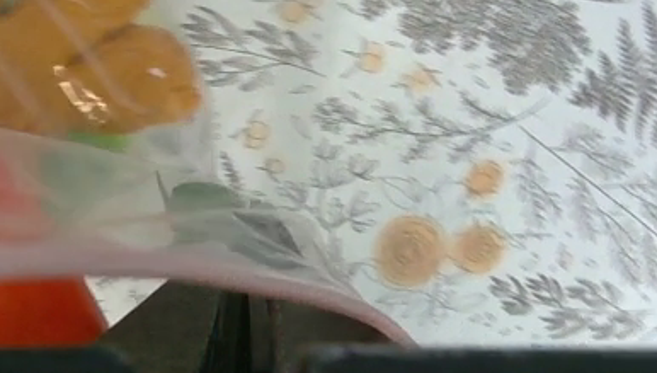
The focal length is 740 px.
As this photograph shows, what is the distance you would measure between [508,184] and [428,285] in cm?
7.0

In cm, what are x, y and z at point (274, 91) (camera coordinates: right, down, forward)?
(-2.7, -4.7, 35.7)

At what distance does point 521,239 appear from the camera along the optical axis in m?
0.424

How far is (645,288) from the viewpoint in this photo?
18.11 inches

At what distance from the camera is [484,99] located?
1.299ft

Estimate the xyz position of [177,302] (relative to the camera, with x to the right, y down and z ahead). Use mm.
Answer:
(-20, 15, 94)

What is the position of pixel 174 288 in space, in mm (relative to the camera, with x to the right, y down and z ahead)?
(-21, 14, 100)

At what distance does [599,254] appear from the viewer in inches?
17.47

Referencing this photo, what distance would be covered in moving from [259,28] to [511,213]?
0.573 ft

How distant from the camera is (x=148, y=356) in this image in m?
0.076

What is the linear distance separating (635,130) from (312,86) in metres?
0.194

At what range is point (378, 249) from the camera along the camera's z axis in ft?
1.300

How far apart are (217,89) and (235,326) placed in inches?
10.52

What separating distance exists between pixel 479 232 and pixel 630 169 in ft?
0.323

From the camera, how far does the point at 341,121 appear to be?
372 mm

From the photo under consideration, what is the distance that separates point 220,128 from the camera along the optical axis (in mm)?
353

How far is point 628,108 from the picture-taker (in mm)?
427

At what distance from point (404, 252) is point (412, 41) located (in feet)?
0.365
